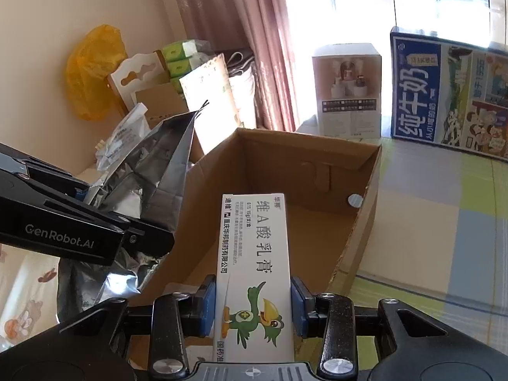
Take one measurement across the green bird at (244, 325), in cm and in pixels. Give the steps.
Real size ≈ 2.7 cm
Edges: (221, 336), (277, 310)
Size in pixels = √((277 − 221)² + (336 − 310)²) = 62 px
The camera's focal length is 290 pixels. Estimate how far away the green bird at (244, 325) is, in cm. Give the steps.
Depth = focal length × real size ÷ size in pixels = 290 × 2.7 ÷ 62 = 12.6 cm
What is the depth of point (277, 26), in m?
1.28
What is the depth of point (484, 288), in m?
0.28
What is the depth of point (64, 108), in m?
1.23
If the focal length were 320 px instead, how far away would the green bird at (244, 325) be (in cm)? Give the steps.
Depth = focal length × real size ÷ size in pixels = 320 × 2.7 ÷ 62 = 13.9 cm
